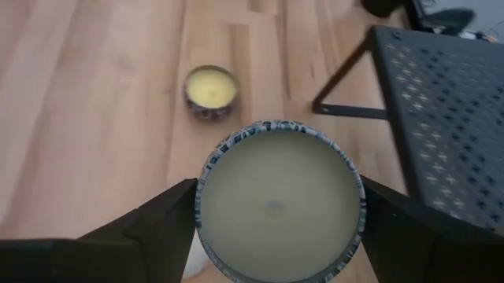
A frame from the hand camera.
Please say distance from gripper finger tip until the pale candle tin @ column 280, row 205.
19 millimetres
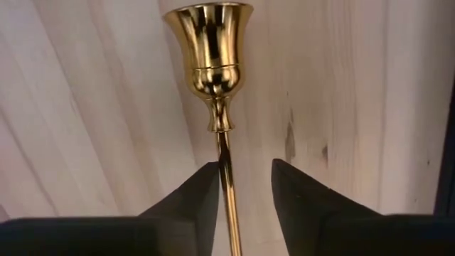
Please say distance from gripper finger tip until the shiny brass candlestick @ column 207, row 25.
64 millimetres
